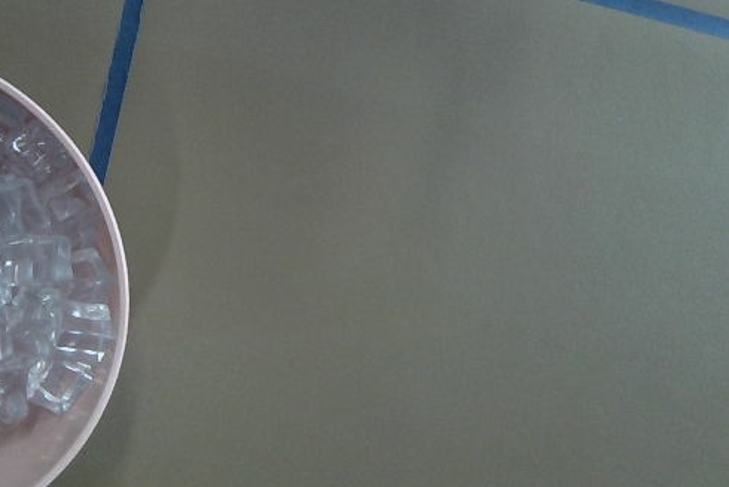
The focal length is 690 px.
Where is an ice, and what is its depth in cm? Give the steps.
Position in the image: (37, 258)
Endpoints: (2, 260), (69, 260)
Size in pixels = 69 - 2 = 67 px
Physical size: about 2.9 cm
Depth = focal length * physical size / size in pixels = 690 * 2.9 / 67 = 29.9 cm
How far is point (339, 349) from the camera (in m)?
0.375
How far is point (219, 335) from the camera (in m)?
0.371
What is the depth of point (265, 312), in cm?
37.2
